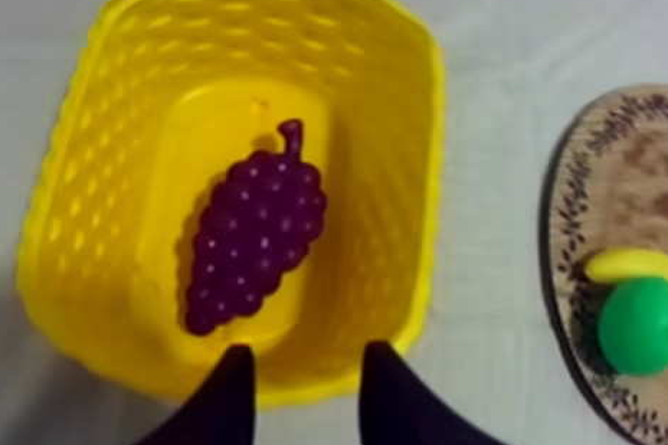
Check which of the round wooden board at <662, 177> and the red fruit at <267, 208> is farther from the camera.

The round wooden board.

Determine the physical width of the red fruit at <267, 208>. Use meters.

0.065 meters.

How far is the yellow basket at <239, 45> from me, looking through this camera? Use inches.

14.0 inches.

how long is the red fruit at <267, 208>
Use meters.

0.121 meters.

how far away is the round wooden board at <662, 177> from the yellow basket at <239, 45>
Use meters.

0.366 meters.

